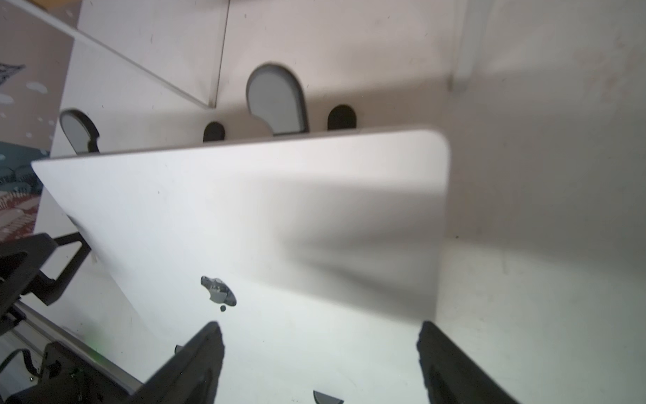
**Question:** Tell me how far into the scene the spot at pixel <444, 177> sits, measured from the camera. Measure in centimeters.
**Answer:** The depth is 8.2 centimeters.

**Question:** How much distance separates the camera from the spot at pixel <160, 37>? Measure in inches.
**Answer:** 13.4 inches, roughly.

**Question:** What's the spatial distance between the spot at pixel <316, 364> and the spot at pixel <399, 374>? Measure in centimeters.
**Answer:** Roughly 6.4 centimeters in a straight line.

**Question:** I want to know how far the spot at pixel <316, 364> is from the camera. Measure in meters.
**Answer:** About 0.186 meters from the camera.

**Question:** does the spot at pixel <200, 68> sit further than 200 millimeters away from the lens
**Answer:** Yes.

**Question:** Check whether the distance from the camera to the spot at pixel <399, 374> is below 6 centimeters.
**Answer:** No.

